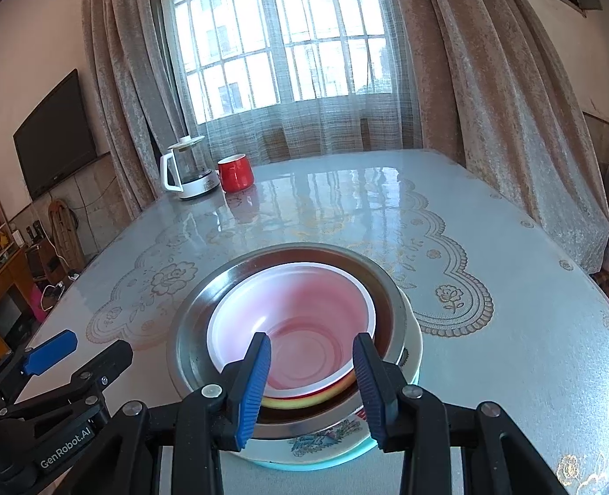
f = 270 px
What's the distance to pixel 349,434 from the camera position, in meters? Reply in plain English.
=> The distance from the camera to pixel 349,434 is 0.131 metres.
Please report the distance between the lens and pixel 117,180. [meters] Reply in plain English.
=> The depth of pixel 117,180 is 1.188 metres.
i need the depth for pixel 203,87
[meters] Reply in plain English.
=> Looking through the camera, pixel 203,87 is about 1.204 metres away.
